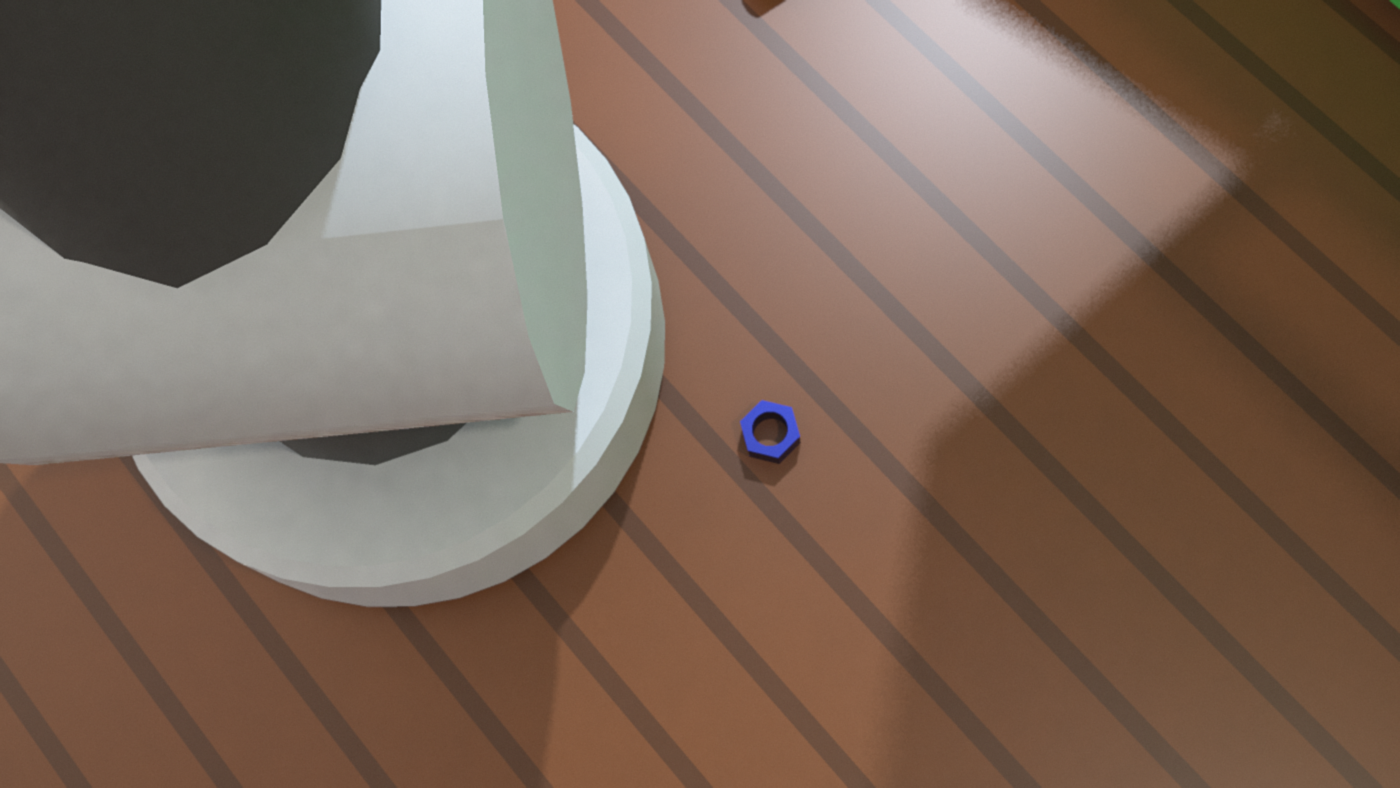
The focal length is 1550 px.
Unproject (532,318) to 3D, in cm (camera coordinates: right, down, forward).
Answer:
(-2.8, -1.3, 26.1)

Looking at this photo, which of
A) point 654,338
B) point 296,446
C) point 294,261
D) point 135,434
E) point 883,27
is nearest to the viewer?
point 294,261

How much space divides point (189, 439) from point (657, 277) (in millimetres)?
144

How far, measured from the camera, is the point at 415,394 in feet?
0.883

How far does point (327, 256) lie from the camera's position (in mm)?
247

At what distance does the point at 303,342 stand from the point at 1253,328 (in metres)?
0.231

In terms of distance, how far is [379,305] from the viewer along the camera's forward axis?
0.826ft

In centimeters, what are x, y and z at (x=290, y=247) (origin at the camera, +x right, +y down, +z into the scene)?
(-6.5, -2.3, 24.6)

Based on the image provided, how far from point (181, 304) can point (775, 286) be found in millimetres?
171

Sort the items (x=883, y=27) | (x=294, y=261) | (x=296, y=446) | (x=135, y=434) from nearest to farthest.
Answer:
(x=294, y=261) < (x=135, y=434) < (x=296, y=446) < (x=883, y=27)

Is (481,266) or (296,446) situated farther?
(296,446)

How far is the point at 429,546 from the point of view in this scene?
0.341 m

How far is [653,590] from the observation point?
369mm

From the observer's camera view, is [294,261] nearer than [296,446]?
Yes

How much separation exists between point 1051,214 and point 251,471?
0.202m

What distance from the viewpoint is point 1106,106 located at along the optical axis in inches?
15.49

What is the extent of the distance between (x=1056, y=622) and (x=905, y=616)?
0.035 metres

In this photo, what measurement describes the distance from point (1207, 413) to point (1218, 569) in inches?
1.47

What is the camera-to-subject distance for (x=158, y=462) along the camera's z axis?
0.352m

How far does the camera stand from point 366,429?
0.292 metres

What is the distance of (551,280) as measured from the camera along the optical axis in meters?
0.285

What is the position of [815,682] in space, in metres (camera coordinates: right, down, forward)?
(0.027, 0.067, 0.359)
